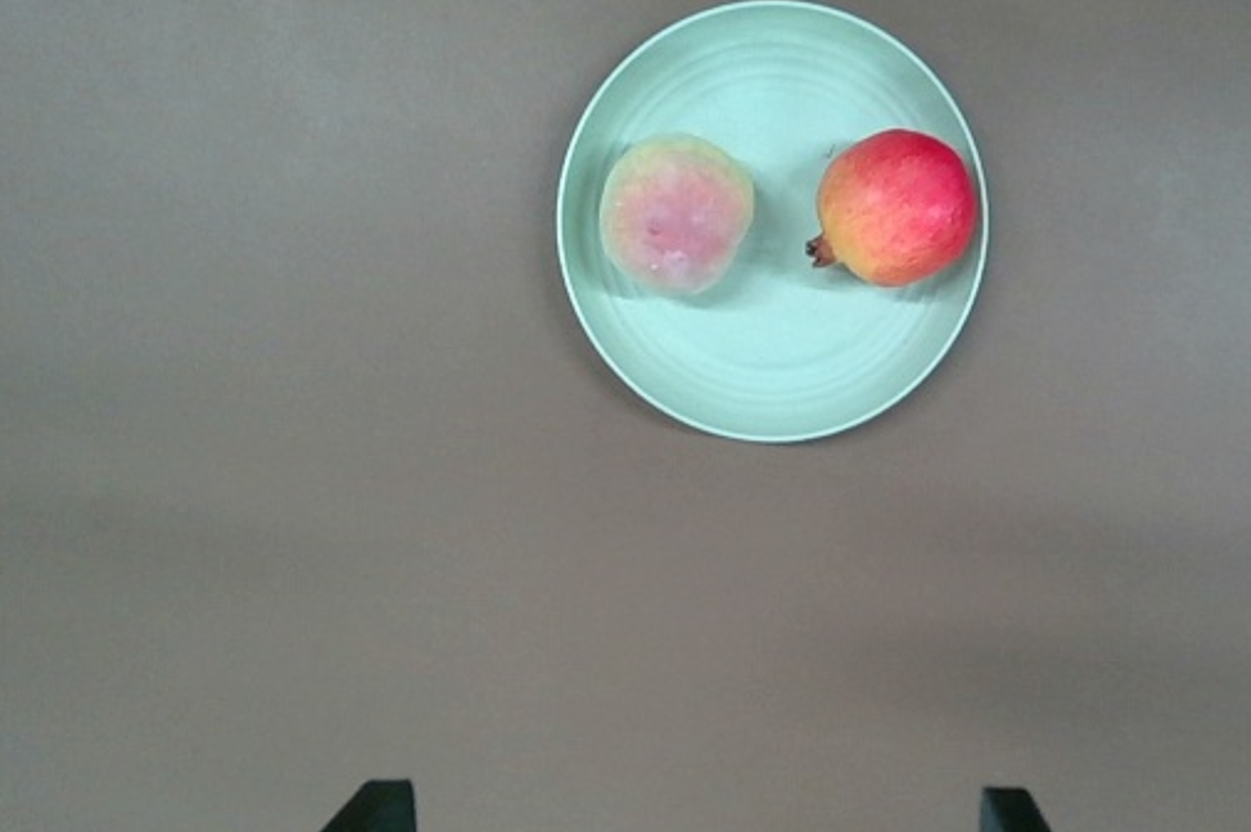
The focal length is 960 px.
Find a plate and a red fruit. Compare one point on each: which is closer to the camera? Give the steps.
Plate: at (788, 355), depth: about 53.5 cm
Red fruit: at (897, 201), depth: about 45.6 cm
Comparison: 45.6 < 53.5
Closer to the camera: red fruit
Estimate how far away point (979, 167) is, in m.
0.504
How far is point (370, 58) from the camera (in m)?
0.501
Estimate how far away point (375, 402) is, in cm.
53.7
